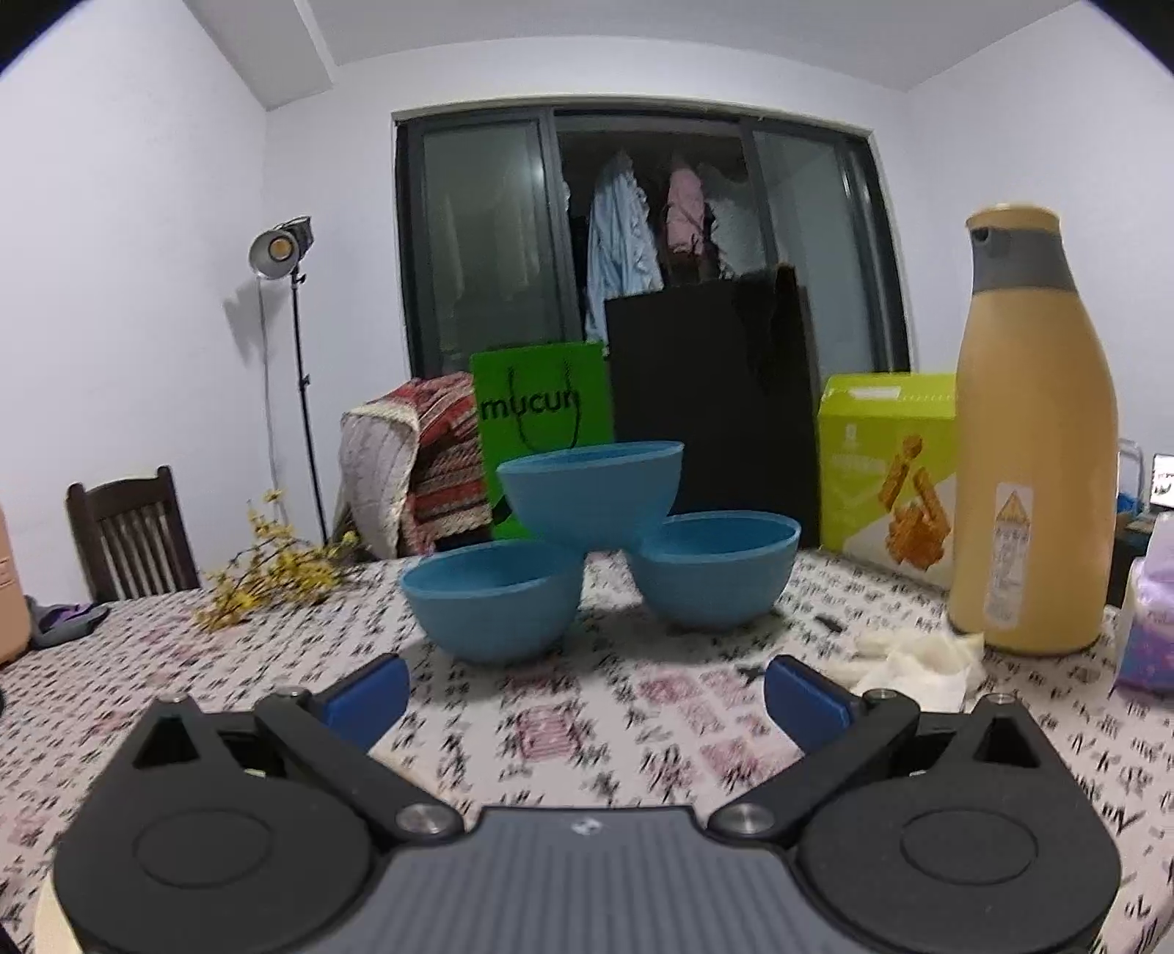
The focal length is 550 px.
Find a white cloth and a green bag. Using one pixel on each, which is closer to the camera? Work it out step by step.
White cloth: at (935, 671), depth ≈ 27.6 cm
Green bag: at (544, 398), depth ≈ 68.7 cm
Comparison: 27.6 < 68.7
Closer to the camera: white cloth
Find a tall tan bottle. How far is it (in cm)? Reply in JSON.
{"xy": [1037, 402], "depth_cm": 25.8}
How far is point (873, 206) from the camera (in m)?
2.22
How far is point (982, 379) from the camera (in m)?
0.30
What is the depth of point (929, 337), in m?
2.31
